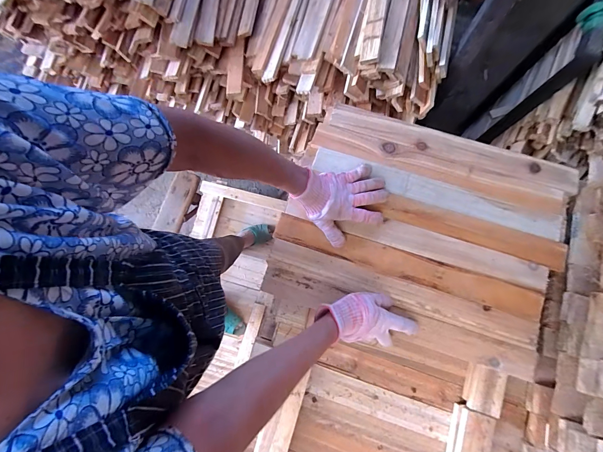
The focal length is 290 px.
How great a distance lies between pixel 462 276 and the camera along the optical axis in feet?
1.78

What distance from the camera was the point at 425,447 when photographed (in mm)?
538

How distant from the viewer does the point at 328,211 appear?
0.53 m

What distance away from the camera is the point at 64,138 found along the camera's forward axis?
218mm

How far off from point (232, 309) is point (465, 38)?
1.26 metres

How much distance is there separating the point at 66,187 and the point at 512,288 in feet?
2.19

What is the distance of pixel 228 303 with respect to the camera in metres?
1.30

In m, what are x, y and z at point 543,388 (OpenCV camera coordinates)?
(0.447, 0.300, 0.544)

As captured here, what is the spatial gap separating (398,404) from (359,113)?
58.2 cm

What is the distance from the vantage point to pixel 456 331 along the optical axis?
52.6cm

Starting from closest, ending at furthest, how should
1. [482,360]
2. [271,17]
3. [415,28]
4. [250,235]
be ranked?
[482,360]
[415,28]
[271,17]
[250,235]

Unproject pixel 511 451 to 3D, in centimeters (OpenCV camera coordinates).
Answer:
(38.5, 41.5, 53.7)

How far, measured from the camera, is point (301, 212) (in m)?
0.57

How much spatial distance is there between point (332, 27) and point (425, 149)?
593 millimetres

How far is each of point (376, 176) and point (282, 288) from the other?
0.28 m

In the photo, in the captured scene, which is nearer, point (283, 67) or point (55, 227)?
point (55, 227)

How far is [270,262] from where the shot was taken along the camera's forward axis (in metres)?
0.55

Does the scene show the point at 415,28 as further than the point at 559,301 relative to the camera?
Yes

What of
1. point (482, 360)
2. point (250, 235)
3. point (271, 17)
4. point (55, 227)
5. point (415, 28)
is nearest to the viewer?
point (55, 227)

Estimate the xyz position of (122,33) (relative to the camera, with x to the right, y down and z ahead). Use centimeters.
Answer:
(-58.4, -62.8, 93.2)

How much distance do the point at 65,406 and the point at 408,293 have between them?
50.0 cm

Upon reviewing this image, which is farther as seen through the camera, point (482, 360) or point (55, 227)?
point (482, 360)

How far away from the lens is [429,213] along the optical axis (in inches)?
22.53
